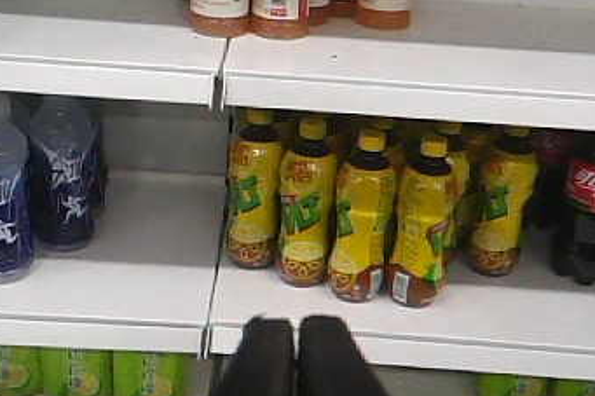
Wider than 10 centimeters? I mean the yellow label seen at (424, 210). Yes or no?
no
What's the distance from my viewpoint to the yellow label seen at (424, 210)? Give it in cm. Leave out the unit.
95.6
